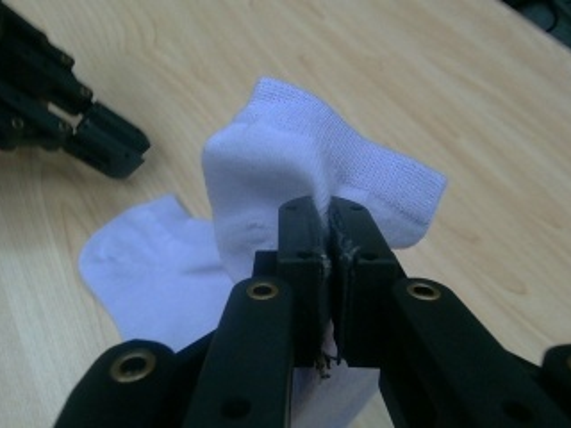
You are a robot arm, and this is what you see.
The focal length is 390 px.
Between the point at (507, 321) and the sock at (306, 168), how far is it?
0.210 m
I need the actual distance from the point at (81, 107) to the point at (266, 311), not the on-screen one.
0.216 m
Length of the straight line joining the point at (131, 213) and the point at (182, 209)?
0.033 m
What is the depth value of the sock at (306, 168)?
0.096 m
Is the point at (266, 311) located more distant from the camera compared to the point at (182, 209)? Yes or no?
no
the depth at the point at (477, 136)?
0.317 m
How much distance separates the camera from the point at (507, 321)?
0.240 m
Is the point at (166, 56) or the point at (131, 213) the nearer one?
the point at (131, 213)
